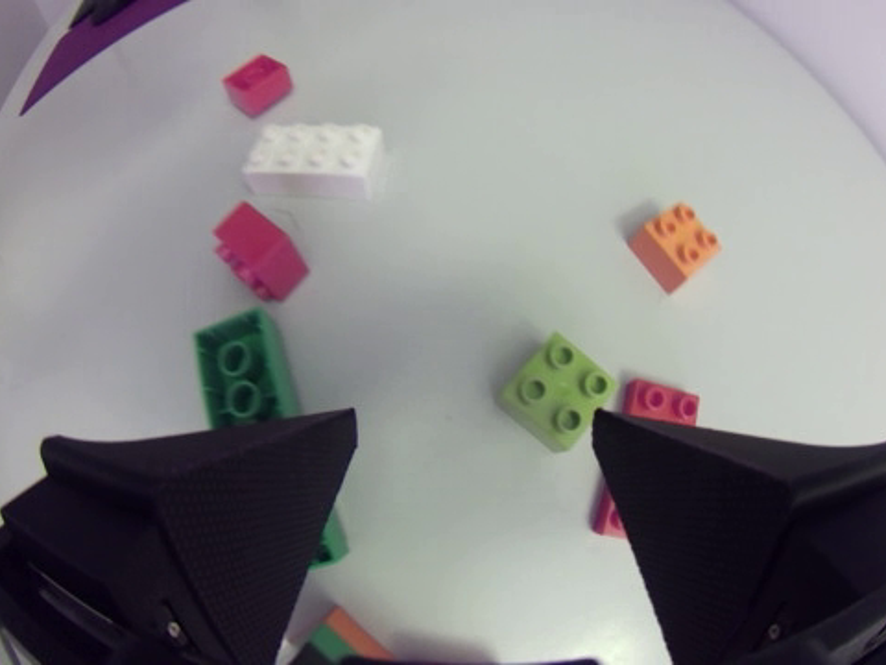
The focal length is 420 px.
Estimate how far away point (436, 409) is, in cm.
15.6
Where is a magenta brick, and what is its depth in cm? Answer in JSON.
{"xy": [257, 250], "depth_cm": 14.0}
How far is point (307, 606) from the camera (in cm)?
12.1
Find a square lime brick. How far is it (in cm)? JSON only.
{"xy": [552, 398], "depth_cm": 14.2}
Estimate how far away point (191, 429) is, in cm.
14.1
